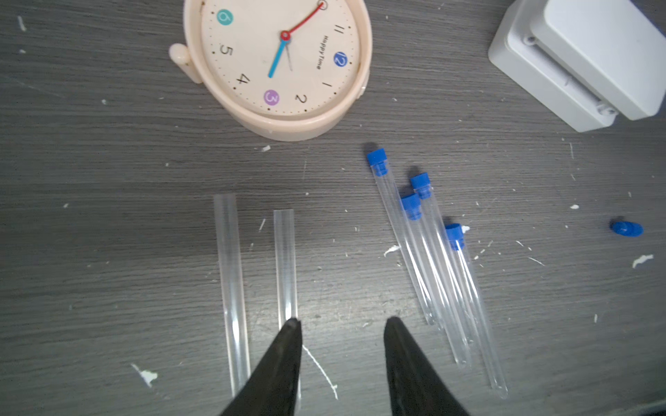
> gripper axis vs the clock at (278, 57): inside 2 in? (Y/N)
N
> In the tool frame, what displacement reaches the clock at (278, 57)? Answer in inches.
Shift 1.5 in left, 3.9 in up and 4.4 in forward.
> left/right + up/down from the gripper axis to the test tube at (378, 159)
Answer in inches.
Go 1.4 in right and 1.2 in up.
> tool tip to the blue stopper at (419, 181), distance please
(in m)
0.144 m in a straight line.
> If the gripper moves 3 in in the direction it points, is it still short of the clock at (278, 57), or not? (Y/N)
Y
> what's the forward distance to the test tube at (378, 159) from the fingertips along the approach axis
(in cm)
12.5 cm forward.
